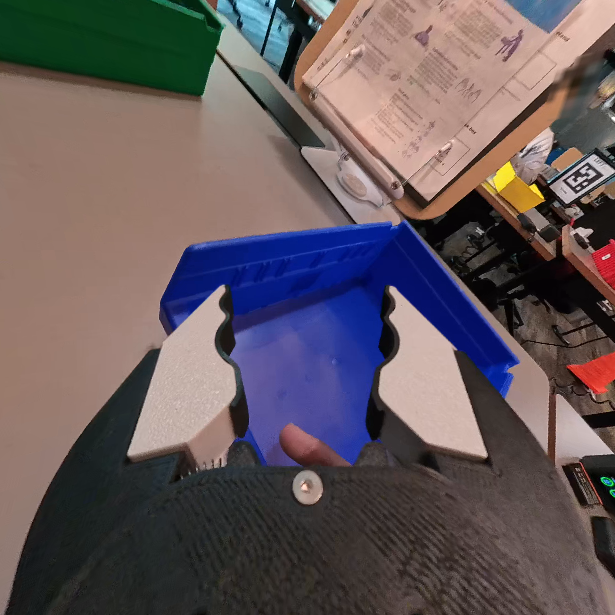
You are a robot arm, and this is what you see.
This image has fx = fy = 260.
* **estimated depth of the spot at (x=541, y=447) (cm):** 6
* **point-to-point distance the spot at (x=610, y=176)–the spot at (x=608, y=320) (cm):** 109
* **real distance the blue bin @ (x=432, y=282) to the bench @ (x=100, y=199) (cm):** 38
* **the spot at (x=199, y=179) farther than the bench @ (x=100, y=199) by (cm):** 8
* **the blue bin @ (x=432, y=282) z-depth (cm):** 32
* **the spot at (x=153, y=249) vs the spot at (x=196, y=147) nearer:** spot at (x=153, y=249)
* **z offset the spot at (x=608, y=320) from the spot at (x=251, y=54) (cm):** 62
